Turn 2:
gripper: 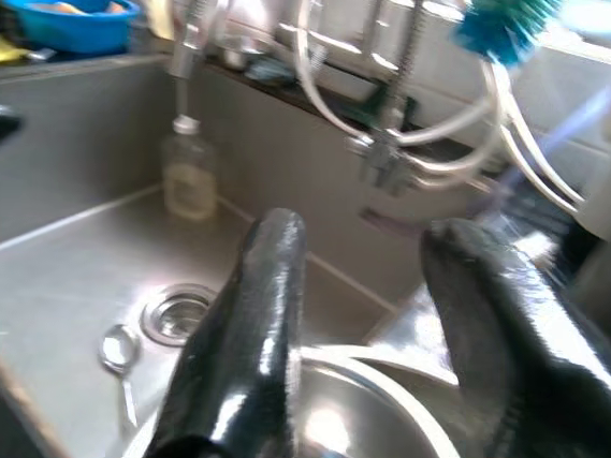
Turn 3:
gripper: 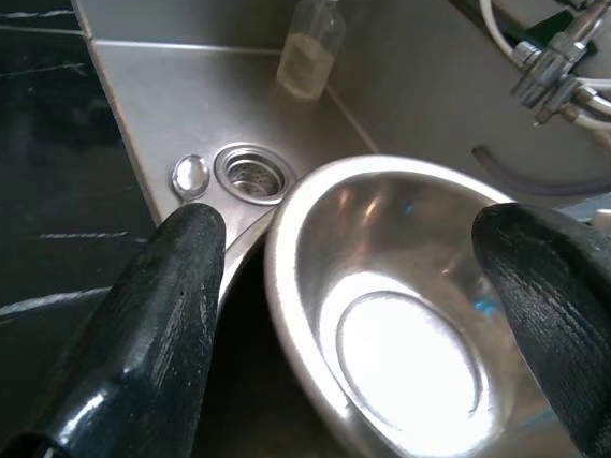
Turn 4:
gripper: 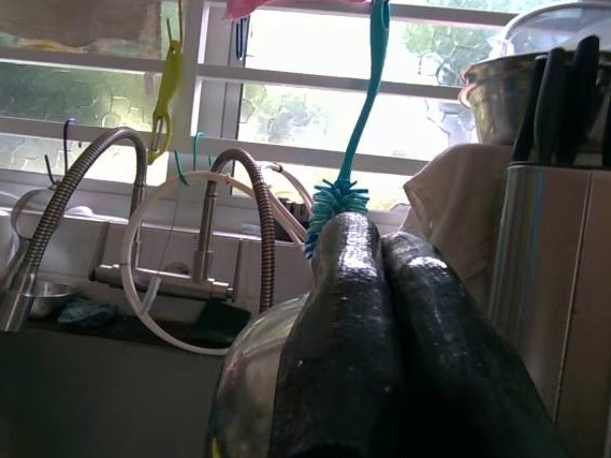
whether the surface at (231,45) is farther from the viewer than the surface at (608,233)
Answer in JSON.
{"estimate": true}
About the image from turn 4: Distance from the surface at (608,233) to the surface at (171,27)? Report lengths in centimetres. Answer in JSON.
{"estimate_cm": 58.0}
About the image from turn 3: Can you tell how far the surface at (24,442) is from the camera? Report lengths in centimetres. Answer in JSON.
{"estimate_cm": 5.0}
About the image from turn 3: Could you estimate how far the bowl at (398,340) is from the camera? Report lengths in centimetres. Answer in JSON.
{"estimate_cm": 15.7}
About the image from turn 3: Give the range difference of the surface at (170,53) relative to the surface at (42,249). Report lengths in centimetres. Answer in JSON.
{"estimate_cm": 46.4}
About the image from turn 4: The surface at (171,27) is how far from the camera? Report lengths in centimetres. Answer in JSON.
{"estimate_cm": 59.9}
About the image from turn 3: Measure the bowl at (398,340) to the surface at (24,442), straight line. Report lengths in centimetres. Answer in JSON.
{"estimate_cm": 12.7}
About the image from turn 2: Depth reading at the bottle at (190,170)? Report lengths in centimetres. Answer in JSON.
{"estimate_cm": 66.0}
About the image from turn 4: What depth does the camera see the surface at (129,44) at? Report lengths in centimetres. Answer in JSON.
{"estimate_cm": 59.5}
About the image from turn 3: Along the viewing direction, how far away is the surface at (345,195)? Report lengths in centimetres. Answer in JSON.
{"estimate_cm": 13.8}
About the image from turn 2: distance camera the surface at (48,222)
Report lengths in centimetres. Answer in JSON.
{"estimate_cm": 62.5}
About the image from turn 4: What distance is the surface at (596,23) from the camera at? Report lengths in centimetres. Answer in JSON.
{"estimate_cm": 40.3}
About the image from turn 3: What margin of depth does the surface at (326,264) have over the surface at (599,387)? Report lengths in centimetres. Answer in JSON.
{"estimate_cm": 8.0}
